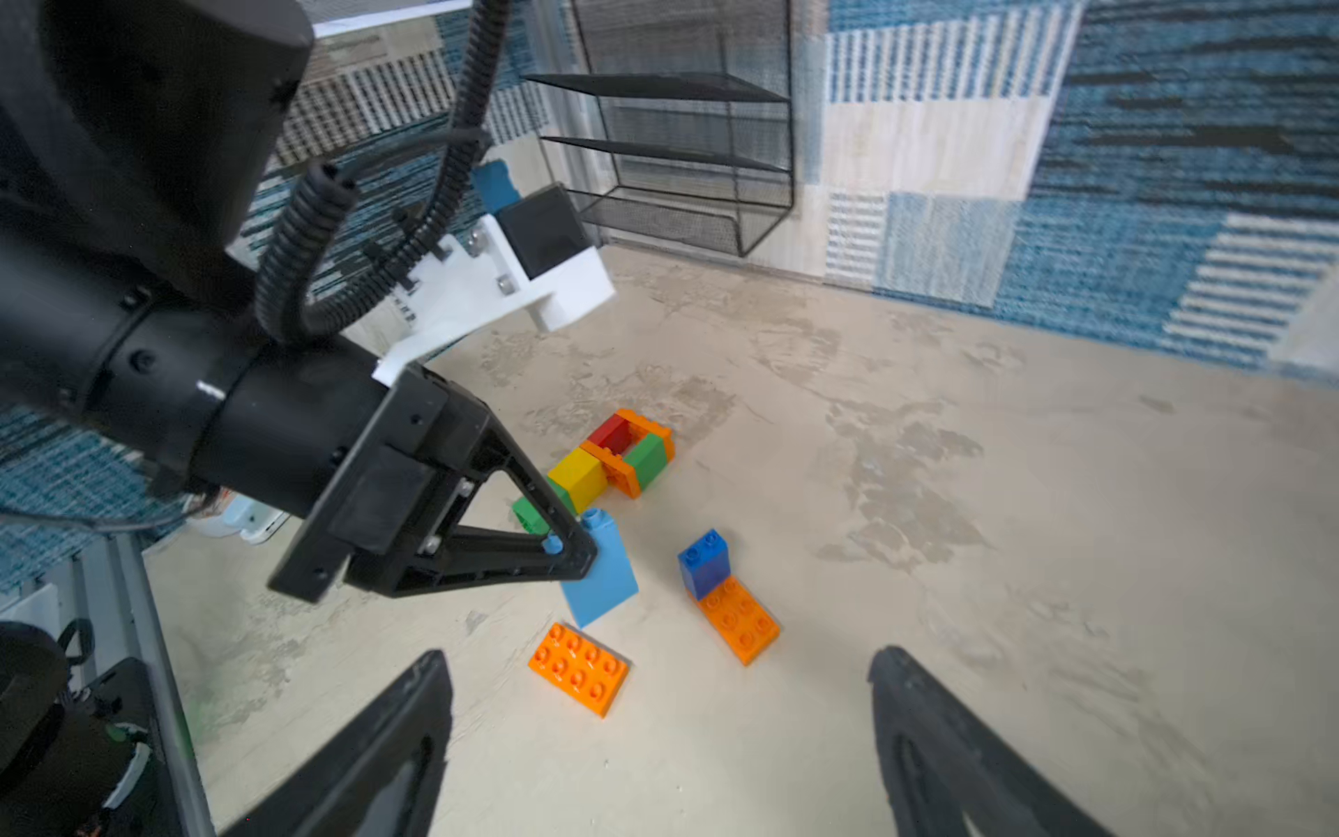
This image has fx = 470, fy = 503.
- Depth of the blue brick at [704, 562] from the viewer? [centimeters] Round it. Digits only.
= 32
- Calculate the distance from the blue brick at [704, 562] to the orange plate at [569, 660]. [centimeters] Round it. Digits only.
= 11
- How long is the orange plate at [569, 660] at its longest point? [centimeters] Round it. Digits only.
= 7
